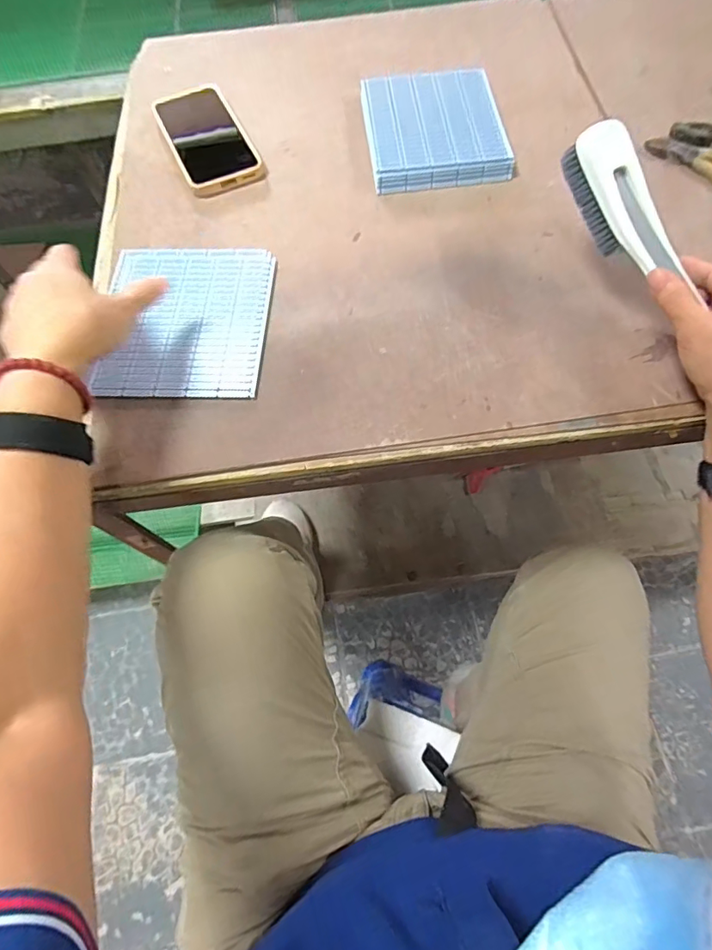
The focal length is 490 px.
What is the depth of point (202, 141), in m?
0.521
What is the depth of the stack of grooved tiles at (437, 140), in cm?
51.9
